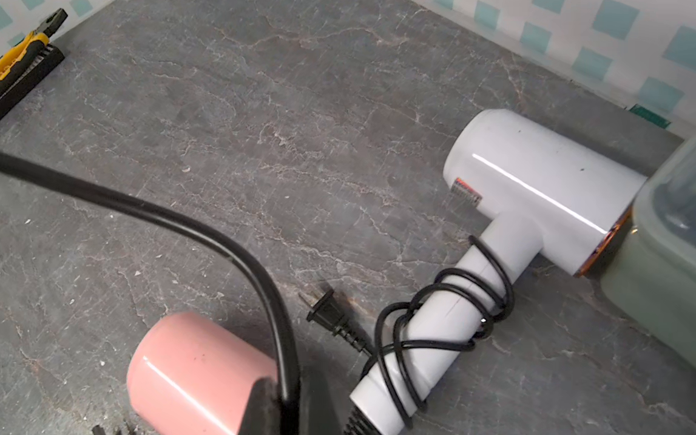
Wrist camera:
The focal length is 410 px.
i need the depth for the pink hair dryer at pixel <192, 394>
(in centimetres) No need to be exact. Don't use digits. twenty-five centimetres
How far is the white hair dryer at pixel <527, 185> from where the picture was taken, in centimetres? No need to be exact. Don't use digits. thirty centimetres
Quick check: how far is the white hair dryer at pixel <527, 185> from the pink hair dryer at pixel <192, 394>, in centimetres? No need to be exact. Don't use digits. twenty-five centimetres
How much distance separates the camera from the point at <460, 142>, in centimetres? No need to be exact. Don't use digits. thirty-two centimetres
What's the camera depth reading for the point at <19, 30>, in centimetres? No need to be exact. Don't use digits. fifty-eight centimetres
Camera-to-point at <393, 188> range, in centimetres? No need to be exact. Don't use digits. thirty-eight centimetres
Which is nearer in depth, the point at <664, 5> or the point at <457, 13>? the point at <664, 5>
